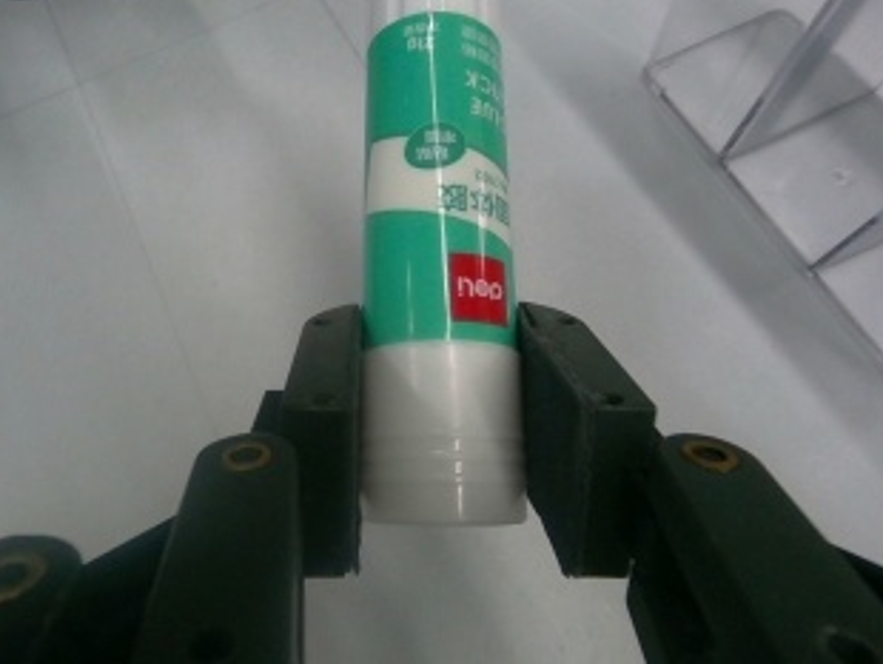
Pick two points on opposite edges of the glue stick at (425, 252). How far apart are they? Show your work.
True size ~ 2.0 cm
Endpoints: (366, 252), (511, 252)
Apparent size = 511 - 366 = 145 px
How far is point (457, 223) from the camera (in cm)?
8.1
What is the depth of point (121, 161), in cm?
20.6
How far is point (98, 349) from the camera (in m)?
0.183
